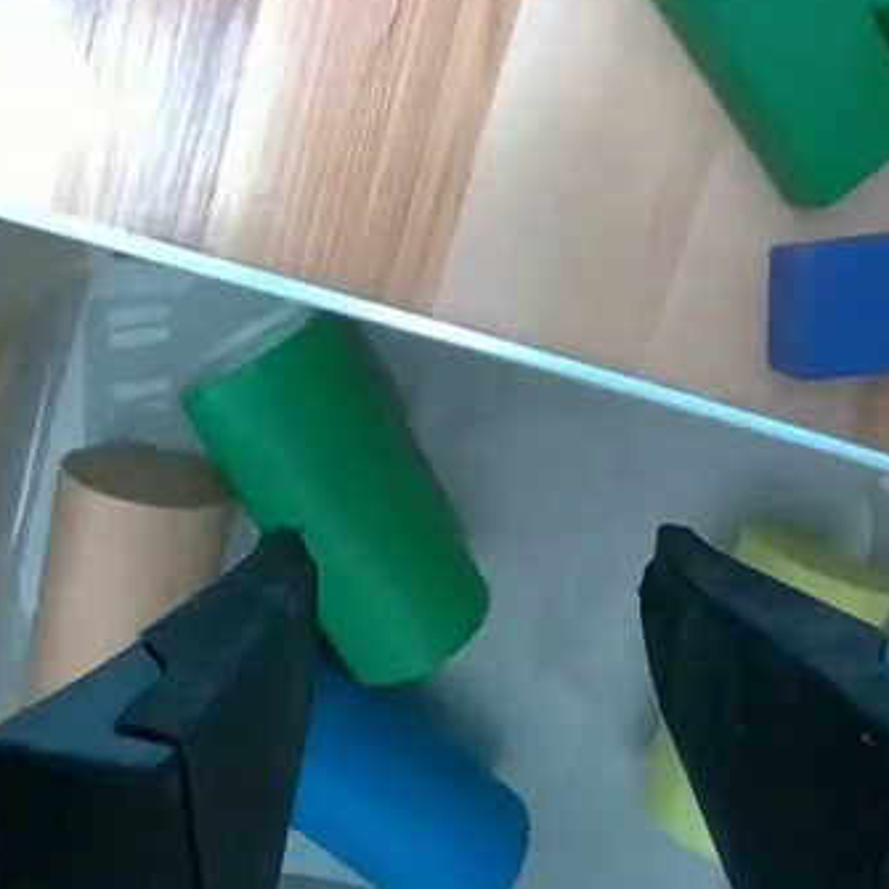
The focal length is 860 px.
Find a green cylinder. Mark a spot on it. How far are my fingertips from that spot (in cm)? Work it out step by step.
Where the fingertips would meet: pixel (477, 575), depth ~ 11.0 cm
Green cylinder: pixel (317, 455), depth ~ 14.2 cm
Forward = object depth - fingertip depth = 14.2 - 11.0 = 3.2 cm
Right of the fingertips ~ -2.3 cm
Down from the fingertips ~ -1.4 cm
Straight-line distance = sqrt(forward**2 + right**2 + down**2) = sqrt(3.2**2 + (-2.3)**2 + (-1.4)**2) = 4.2 cm
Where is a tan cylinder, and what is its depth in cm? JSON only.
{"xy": [144, 505], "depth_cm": 13.7}
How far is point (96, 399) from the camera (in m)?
0.159
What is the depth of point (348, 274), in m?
0.160
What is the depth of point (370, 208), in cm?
15.8
